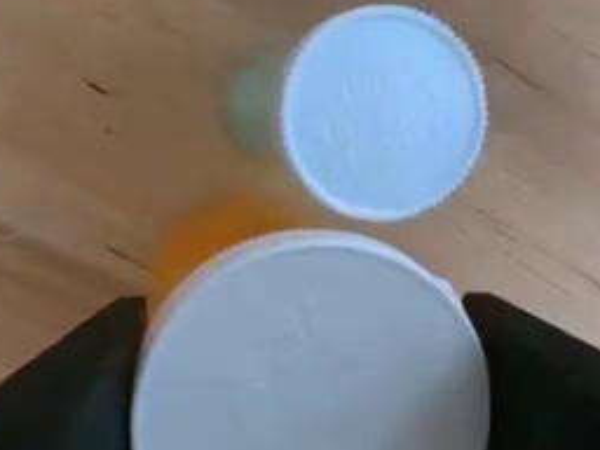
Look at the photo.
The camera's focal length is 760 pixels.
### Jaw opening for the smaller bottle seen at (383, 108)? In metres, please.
0.027 m

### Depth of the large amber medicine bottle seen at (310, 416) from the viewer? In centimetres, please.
8.8 cm

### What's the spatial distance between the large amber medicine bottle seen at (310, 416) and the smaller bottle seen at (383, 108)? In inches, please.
1.5 in

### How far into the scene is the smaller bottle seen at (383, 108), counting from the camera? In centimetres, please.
9.3 cm

